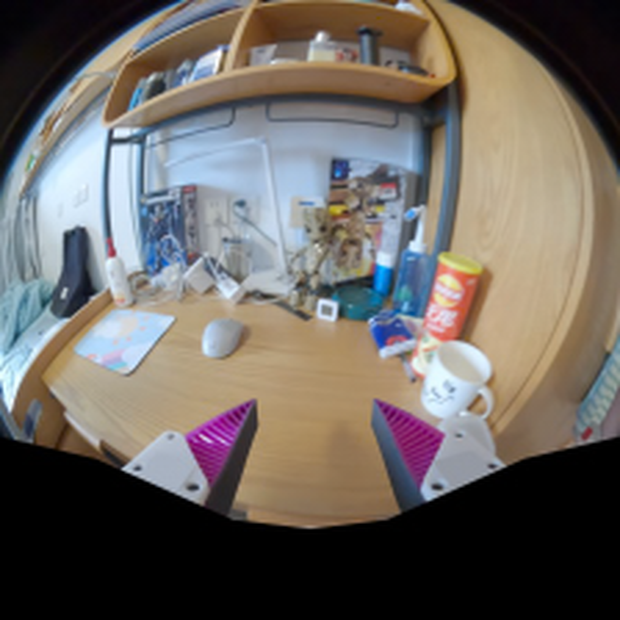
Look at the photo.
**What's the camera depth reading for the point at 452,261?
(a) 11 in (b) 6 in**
(a) 11 in

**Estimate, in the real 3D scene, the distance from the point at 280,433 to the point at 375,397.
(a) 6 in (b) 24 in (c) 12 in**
(a) 6 in

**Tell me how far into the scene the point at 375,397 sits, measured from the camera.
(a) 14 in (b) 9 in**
(a) 14 in

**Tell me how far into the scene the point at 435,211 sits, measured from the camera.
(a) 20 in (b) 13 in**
(a) 20 in

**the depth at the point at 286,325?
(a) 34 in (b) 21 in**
(b) 21 in

